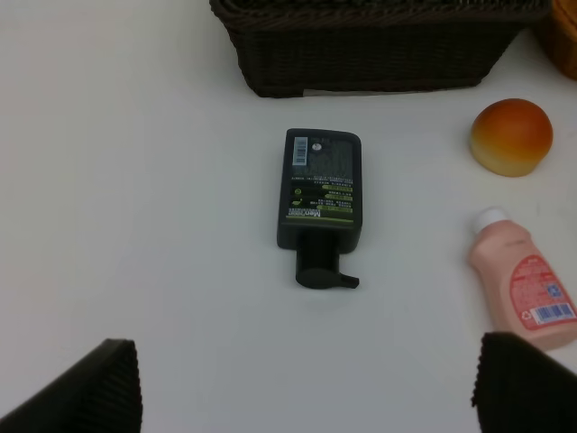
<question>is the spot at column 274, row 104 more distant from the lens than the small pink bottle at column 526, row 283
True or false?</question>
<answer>true</answer>
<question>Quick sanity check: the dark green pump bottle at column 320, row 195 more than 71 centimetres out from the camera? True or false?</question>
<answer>false</answer>
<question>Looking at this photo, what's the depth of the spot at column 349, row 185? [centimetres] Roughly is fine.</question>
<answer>42 centimetres</answer>
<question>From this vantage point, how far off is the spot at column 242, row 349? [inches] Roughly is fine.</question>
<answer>15 inches</answer>
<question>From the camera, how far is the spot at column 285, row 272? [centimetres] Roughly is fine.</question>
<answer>42 centimetres</answer>
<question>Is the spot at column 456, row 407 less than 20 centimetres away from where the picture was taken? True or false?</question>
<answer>false</answer>
